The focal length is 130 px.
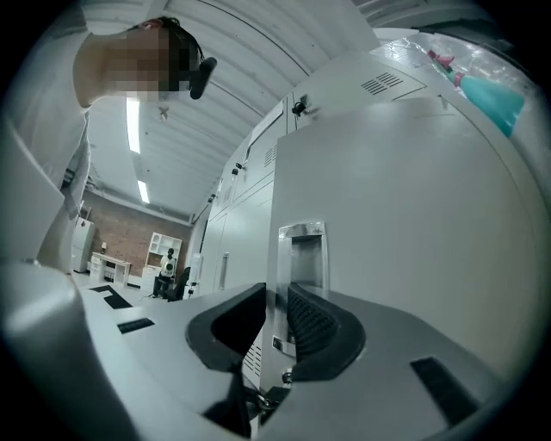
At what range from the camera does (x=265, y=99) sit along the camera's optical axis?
1.188 m

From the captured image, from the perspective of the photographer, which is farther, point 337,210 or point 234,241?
point 234,241

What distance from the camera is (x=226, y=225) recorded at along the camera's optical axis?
1.375 ft

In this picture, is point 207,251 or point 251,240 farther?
point 207,251

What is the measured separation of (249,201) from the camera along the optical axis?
0.342 m

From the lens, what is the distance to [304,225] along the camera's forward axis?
11.4 cm

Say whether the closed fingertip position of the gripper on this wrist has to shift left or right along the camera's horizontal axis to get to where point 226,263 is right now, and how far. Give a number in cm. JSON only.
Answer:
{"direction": "left", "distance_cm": 12.8}

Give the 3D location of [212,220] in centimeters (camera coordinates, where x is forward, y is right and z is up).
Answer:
(60.4, -31.3, -0.2)

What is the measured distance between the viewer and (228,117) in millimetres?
1385

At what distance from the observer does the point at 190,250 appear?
359.2 cm

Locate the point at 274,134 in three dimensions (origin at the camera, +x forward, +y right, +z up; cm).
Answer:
(37.3, -0.5, 27.2)

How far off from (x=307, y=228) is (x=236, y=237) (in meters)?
0.265

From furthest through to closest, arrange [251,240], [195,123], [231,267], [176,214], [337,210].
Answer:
[176,214]
[195,123]
[231,267]
[251,240]
[337,210]

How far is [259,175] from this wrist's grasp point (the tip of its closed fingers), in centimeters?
30.2

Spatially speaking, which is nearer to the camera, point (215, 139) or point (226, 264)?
point (226, 264)

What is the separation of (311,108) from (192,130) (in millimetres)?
2061

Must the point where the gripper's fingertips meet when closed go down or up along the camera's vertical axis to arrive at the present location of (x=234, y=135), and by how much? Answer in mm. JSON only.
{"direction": "up", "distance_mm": 1271}

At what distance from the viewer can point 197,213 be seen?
392.2 centimetres

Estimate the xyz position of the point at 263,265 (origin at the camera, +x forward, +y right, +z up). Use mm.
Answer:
(221, -21, -81)

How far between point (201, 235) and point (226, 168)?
3713 mm

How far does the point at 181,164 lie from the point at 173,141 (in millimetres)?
540

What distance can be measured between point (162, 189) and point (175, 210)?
1.338 m

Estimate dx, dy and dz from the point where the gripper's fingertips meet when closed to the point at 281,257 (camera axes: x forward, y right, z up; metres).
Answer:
(0.008, 0.013, 0.019)

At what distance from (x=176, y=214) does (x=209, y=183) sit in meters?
2.385

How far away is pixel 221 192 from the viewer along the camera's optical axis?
0.631 meters

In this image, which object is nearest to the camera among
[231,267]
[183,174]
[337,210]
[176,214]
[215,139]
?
[337,210]

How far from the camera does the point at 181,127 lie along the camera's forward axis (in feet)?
4.610
